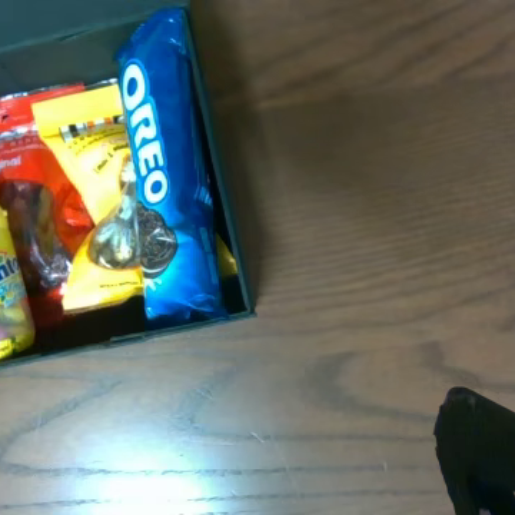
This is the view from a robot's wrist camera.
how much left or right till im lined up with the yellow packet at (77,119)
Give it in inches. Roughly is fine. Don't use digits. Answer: Left three inches.
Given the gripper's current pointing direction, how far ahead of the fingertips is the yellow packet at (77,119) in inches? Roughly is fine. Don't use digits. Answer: Ten inches.
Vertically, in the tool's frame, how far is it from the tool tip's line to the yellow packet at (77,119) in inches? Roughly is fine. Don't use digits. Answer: Up one inch.
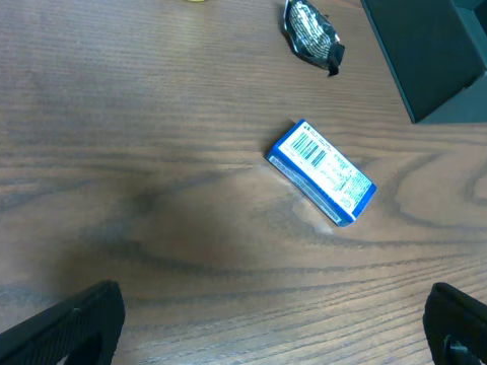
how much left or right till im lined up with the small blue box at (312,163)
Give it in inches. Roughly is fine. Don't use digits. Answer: Right one inch.
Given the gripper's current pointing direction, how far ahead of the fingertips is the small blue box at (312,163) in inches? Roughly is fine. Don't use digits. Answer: Six inches.
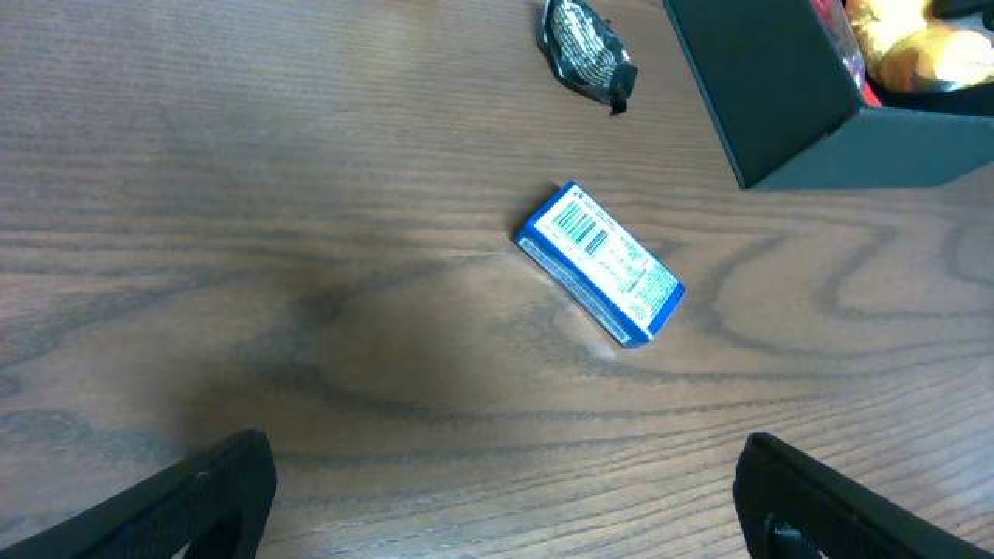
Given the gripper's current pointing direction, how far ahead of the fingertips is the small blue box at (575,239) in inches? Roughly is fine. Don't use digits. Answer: Six inches.
